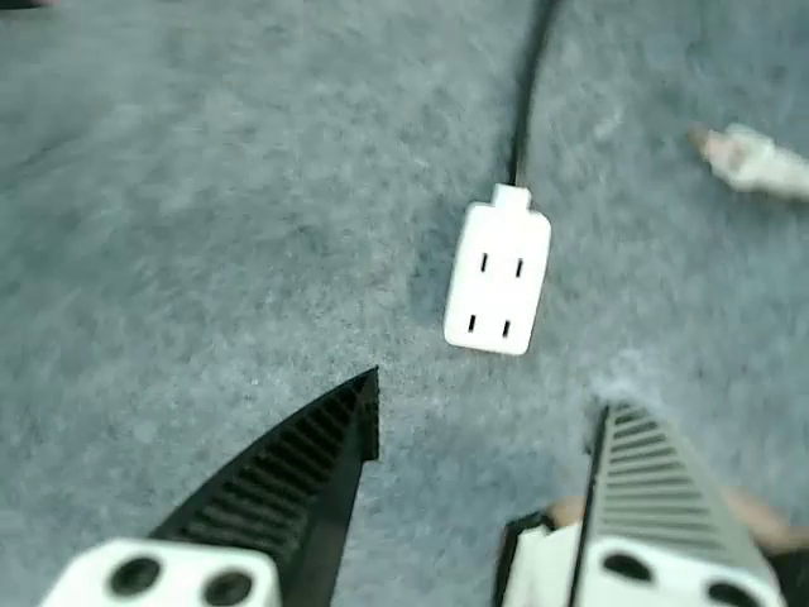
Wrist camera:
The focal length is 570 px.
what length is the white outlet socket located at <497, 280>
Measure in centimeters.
Judging from the image, the white outlet socket located at <497, 280> is about 5.6 centimeters long.
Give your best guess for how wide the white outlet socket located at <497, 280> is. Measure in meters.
The breadth of the white outlet socket located at <497, 280> is about 0.030 meters.
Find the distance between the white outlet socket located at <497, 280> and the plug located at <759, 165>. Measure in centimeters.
In the real scene, the white outlet socket located at <497, 280> and the plug located at <759, 165> are separated by 8.8 centimeters, point to point.
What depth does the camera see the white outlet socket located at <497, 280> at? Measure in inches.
From the viewpoint of this photo, the white outlet socket located at <497, 280> is 7.5 inches away.
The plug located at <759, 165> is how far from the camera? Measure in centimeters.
The camera sees the plug located at <759, 165> at a depth of 18.0 centimeters.
